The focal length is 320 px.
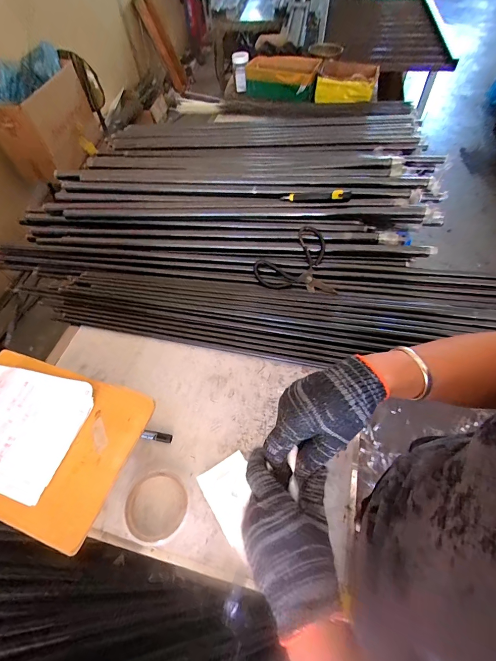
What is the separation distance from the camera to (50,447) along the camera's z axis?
1.381 ft

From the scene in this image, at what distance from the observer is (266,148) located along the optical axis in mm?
917

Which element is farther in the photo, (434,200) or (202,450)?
(434,200)

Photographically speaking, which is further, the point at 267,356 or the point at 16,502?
the point at 267,356

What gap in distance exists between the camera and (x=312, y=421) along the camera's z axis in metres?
0.298

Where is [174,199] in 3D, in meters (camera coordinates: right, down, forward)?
(-0.181, -0.321, 0.776)

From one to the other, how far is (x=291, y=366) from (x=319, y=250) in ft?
0.917

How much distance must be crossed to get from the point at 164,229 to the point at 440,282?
634mm

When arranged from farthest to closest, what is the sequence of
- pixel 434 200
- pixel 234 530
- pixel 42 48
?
1. pixel 42 48
2. pixel 434 200
3. pixel 234 530

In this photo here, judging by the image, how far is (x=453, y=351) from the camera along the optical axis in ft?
1.081

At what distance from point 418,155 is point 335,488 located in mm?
892

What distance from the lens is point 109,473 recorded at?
0.410m

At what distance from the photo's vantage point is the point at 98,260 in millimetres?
761

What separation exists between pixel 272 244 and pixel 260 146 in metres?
0.400

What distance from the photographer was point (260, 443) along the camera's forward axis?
52.2 cm

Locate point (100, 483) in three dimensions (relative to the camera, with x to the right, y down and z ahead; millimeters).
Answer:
(-188, 194, 403)

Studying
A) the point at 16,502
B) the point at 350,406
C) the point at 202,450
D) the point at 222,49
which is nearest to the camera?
the point at 350,406

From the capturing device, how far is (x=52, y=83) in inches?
64.57

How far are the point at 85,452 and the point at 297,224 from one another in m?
0.606

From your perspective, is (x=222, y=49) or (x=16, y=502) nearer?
(x=16, y=502)

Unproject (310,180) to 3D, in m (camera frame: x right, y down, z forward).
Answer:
(0.149, -0.358, 0.756)

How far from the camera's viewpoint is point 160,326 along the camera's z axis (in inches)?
25.82

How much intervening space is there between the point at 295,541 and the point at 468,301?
0.607 metres
